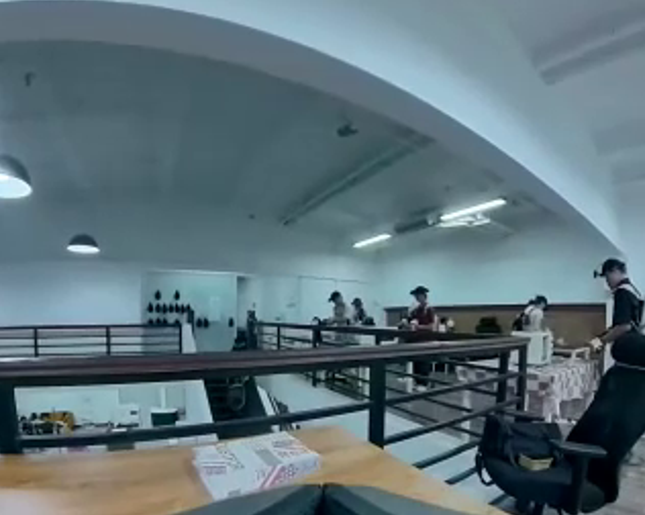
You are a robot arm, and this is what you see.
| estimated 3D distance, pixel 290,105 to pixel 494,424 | 4.15 m |
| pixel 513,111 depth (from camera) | 2.39 m |
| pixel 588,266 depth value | 4.48 m |
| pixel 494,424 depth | 1.40 m |
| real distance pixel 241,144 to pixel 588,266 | 6.08 m |
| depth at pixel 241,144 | 4.83 m |
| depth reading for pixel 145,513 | 0.38 m |
